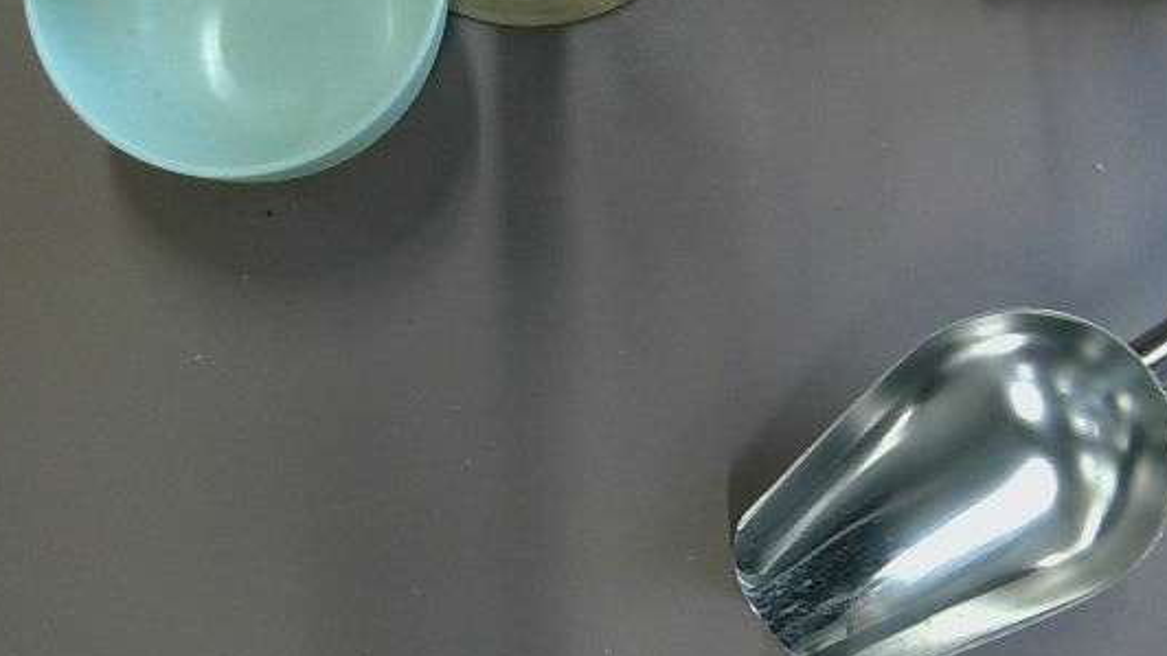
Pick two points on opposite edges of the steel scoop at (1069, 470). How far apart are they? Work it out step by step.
Real size ≈ 9.3 cm
Edges: (999, 312), (1118, 578)
Size in the image = √((1118 - 999)² + (578 - 312)²) = 291 px
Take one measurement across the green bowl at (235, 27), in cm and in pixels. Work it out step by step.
Real size ≈ 12.8 cm
Edges: (31, 38), (442, 38)
Size in the image = 442 - 31 = 411 px
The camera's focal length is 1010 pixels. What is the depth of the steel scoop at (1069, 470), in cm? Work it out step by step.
Depth = focal length × real size / size in the image = 1010 × 9.3 / 291 = 32.3 cm
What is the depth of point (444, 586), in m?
0.36
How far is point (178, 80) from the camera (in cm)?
35.8
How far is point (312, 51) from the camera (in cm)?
36.7
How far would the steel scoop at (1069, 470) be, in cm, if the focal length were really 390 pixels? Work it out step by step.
Depth = focal length × real size / size in the image = 390 × 9.3 / 291 = 12.5 cm
